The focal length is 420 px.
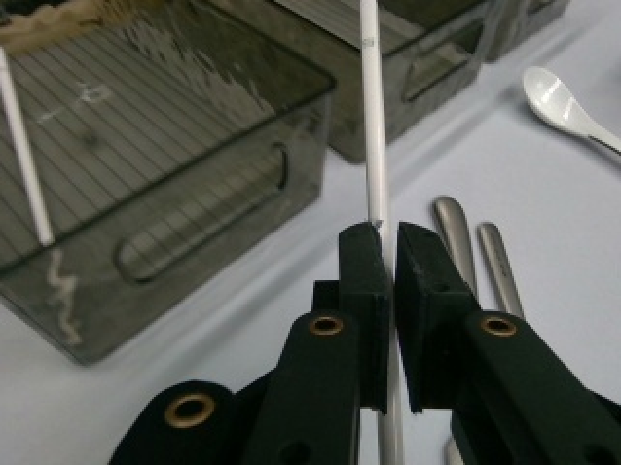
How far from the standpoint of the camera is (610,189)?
0.27 m

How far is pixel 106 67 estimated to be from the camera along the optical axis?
1.035ft

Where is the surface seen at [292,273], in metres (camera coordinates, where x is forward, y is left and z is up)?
(0.224, 0.009, -0.022)

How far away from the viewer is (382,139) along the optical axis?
4.82 inches

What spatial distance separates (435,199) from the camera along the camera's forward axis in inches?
9.79

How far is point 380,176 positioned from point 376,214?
1.3 centimetres

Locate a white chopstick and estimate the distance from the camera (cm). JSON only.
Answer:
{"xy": [372, 123], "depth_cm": 12.4}

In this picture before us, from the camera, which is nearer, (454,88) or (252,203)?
(252,203)

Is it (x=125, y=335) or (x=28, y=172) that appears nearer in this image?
(x=125, y=335)

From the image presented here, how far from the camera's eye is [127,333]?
19.6cm

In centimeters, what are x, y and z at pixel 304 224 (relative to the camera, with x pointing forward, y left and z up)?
(24.2, 0.3, 0.4)

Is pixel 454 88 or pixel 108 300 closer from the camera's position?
pixel 108 300

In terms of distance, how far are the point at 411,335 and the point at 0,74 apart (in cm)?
34.0

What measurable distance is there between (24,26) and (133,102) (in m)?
0.11

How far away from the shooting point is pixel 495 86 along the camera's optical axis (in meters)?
0.33

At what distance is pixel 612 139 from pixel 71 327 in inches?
13.23

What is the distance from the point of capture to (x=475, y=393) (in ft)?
0.22

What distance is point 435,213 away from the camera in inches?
9.67
